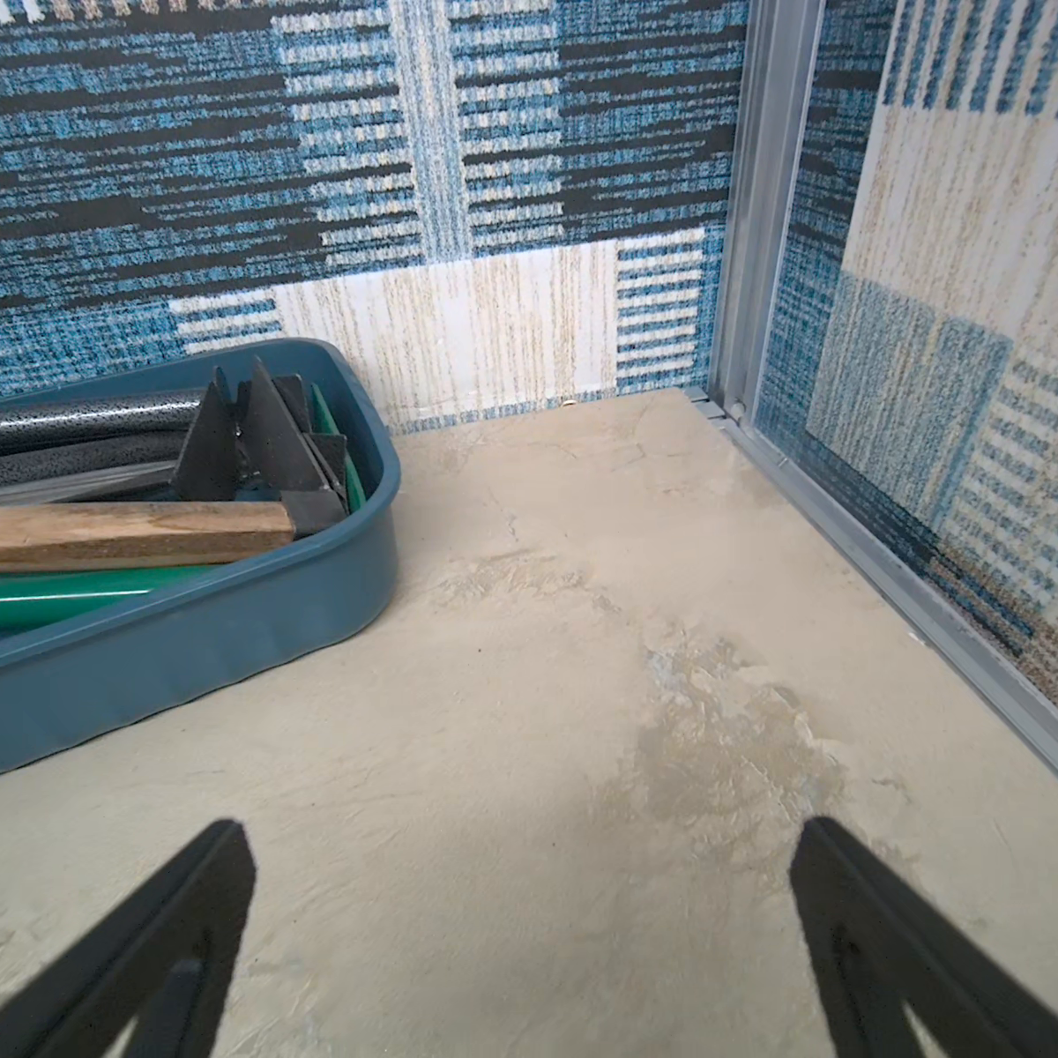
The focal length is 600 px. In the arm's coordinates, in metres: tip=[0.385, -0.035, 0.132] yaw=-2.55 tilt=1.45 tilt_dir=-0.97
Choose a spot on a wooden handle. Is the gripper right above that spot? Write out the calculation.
Wooden handle: at (168, 534)
Going straight down, the gripper lands: below the picture
Gap right in the picture ≈ -0.164 m
Gap up in the picture ≈ 0.167 m
Picture right, in the arm's axes = (cos(yaw), sin(yaw)) = (cos(-2.55), sin(-2.55)) = (-0.830, -0.558)
Picture up, in the arm's axes = (-sin(yaw), cos(yaw)) = (0.558, -0.830)
Move = gap right · picture right + gap up · picture up = -0.164 · (-0.830, -0.558) + 0.167 · (0.558, -0.830) = (0.229, -0.047) m
Goal = tip + move = (0.385, -0.035) + (0.229, -0.047) = (0.614, -0.082) m
Distance to move = √(0.229² + (-0.047)²) = 0.234 m
Lined up (within 0.02 m)? 0.234 ≥ 0.02, so no
